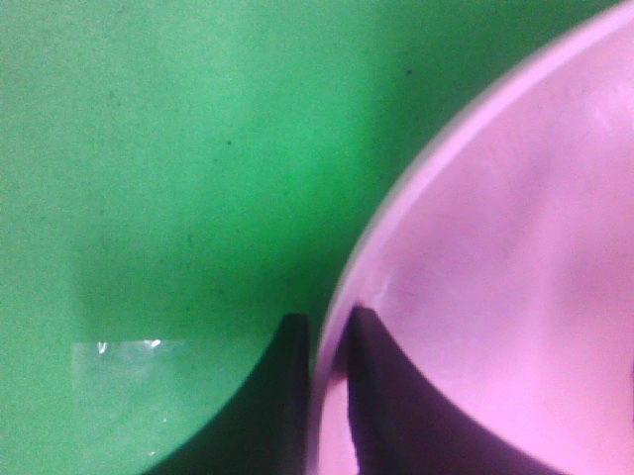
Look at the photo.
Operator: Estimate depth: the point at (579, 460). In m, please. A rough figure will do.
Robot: Depth: 0.14 m.
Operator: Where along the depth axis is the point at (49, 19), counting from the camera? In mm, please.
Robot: The camera is 109 mm from the point at (49, 19).
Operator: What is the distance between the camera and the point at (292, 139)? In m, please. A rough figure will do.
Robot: Approximately 0.12 m.
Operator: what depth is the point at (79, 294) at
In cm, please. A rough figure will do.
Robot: Somewhere near 12 cm.
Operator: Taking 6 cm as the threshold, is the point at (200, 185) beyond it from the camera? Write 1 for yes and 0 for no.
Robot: 1
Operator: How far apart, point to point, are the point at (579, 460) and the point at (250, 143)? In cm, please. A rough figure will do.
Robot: 12 cm
